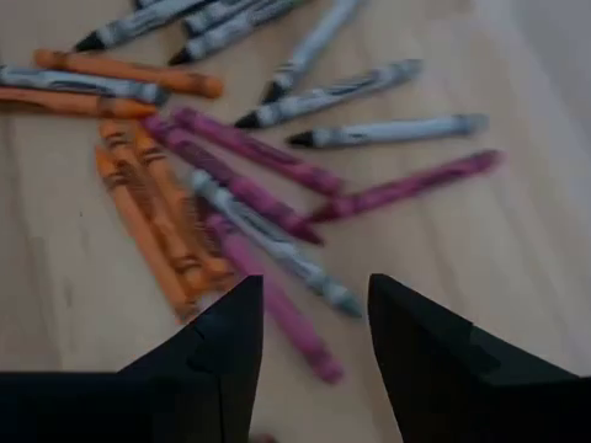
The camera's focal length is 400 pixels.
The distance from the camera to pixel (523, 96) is 0.201 m.
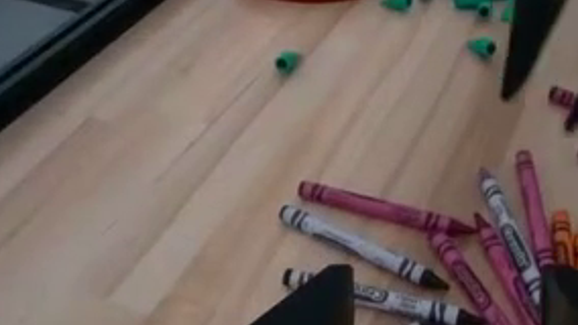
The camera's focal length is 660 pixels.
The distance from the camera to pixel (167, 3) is 0.512 m.
